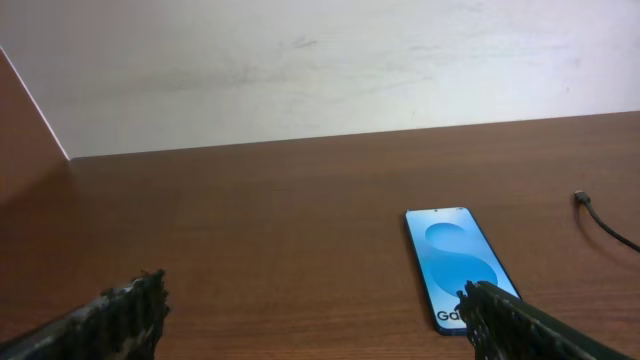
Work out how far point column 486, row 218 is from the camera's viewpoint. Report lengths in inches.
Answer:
It's 14.8 in away.
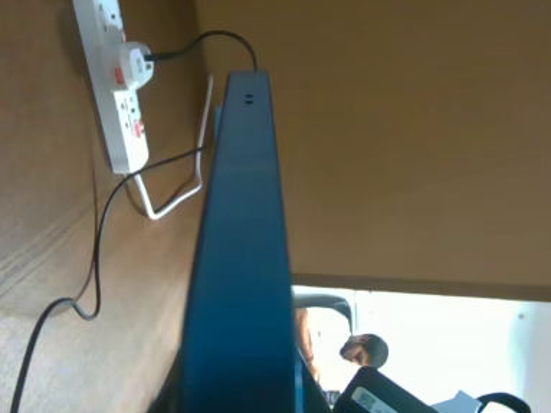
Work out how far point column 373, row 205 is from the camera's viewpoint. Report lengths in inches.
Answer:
It's 37.2 in away.
